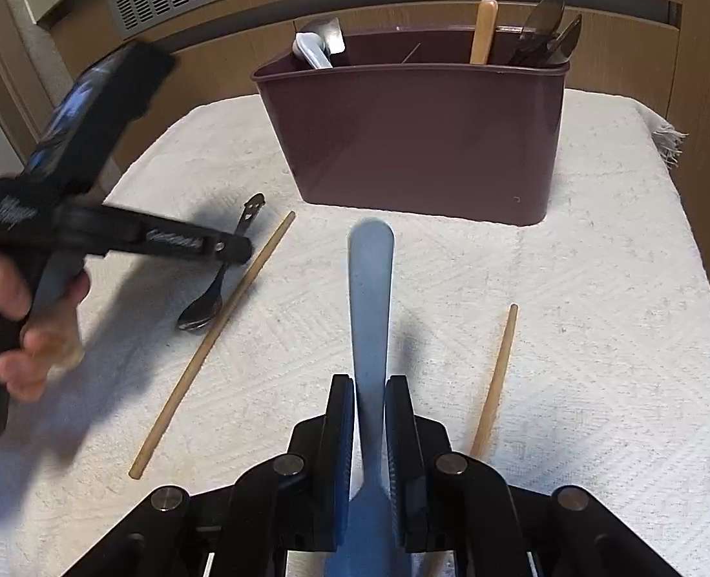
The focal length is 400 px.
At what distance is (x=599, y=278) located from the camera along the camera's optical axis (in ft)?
0.637

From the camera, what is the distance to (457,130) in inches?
7.73

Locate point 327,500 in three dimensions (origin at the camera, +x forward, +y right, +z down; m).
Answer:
(0.073, -0.006, 0.043)

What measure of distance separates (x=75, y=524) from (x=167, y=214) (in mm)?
268

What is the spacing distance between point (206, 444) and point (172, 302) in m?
0.113

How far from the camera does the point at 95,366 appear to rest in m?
0.232

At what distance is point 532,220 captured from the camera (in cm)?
22.8

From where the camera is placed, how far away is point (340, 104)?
0.688 feet

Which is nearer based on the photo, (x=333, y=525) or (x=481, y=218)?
(x=333, y=525)

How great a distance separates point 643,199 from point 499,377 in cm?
17.9

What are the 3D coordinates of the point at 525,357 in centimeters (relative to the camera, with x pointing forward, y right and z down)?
(17.7, 8.2, 3.4)

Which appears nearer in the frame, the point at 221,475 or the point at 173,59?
the point at 173,59

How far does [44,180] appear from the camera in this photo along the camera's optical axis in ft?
0.380

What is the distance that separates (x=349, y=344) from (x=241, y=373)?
61mm

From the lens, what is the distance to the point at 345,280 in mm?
234

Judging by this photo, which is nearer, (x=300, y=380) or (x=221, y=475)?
(x=221, y=475)

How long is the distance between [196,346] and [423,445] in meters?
0.177

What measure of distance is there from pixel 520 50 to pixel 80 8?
2.224 ft

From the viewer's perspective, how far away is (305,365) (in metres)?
0.202

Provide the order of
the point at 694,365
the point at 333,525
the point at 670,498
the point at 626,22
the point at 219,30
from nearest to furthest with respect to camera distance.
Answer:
the point at 333,525, the point at 670,498, the point at 694,365, the point at 626,22, the point at 219,30

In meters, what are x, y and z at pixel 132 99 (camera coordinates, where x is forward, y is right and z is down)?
(0.140, -0.098, -0.082)

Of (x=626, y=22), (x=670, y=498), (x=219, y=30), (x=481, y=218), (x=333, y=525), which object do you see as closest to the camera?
(x=333, y=525)

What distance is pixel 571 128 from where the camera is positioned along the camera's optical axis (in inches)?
11.57
